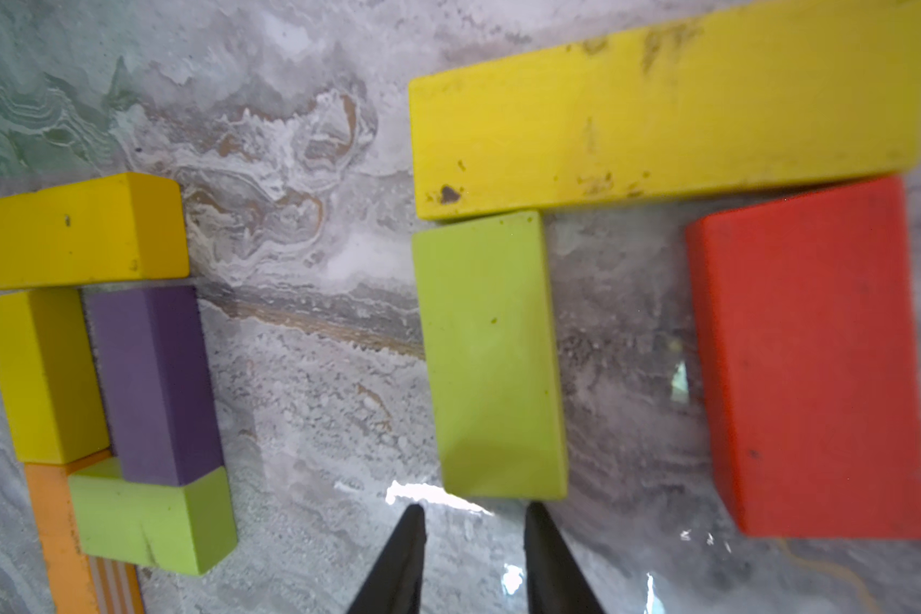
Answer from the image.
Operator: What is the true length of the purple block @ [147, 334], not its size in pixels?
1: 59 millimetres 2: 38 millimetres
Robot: 1
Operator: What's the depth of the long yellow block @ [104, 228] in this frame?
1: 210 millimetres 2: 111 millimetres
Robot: 2
